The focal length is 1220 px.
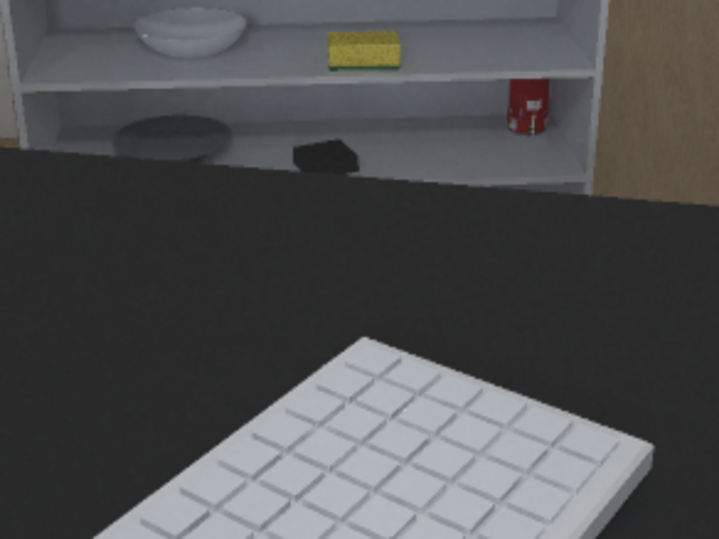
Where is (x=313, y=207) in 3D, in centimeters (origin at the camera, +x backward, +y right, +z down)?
(-64.9, -2.4, -3.3)

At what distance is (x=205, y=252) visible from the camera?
1.984 ft

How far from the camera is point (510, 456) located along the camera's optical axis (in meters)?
0.431

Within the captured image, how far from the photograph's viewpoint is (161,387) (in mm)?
500

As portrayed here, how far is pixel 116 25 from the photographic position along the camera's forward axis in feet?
6.423

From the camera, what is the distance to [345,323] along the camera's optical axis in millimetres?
544

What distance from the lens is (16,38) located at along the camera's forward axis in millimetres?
1706

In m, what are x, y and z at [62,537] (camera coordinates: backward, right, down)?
(-0.421, -0.101, 0.091)

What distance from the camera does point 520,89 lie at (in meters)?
1.957

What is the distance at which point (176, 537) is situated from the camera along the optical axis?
0.396 m

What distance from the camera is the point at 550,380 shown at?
50.4 cm
